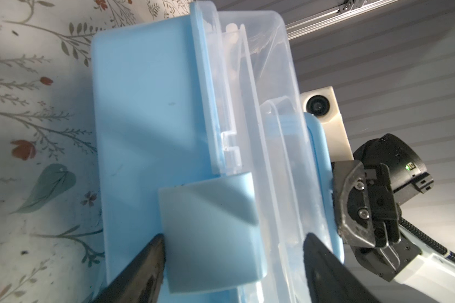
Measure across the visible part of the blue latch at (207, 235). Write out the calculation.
Physical size ~ 4.5 cm
Edge pixels: (165, 244), (259, 226)
Size in pixels = sqrt((259 - 165)**2 + (244 - 226)**2) = 96 px
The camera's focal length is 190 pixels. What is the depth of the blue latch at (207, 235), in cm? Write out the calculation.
Depth = focal length * physical size / size in pixels = 190 * 4.5 / 96 = 8.9 cm
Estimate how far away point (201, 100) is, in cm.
10.3
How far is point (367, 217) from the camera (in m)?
0.15
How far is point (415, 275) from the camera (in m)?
0.24
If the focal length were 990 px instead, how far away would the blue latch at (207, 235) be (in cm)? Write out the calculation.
Depth = focal length * physical size / size in pixels = 990 * 4.5 / 96 = 46.4 cm
